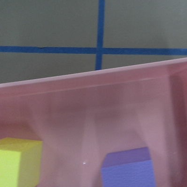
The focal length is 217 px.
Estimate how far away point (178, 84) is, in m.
0.322
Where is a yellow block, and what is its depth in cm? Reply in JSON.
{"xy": [6, 163], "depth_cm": 26.8}
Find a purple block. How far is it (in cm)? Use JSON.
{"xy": [129, 168], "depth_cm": 25.3}
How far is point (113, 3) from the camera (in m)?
0.346
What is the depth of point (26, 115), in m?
0.337
